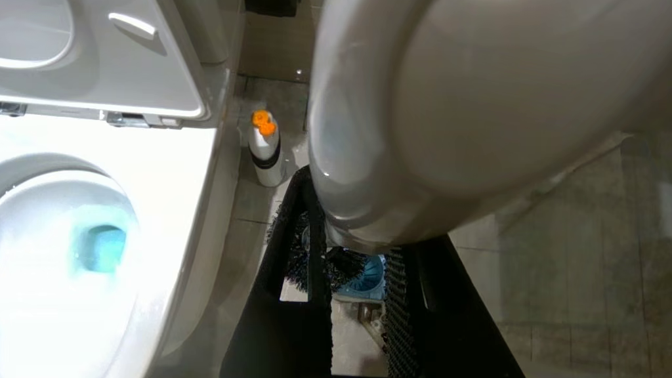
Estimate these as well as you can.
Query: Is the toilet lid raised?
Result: Yes, it's up.
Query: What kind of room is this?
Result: A bathroom
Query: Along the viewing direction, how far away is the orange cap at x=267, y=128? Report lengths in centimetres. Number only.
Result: 73.0
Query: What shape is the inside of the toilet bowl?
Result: The inside of the toilet bowl is rounded, like an oval.
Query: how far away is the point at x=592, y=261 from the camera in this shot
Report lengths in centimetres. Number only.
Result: 96.7
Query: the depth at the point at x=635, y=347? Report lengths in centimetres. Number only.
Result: 91.9
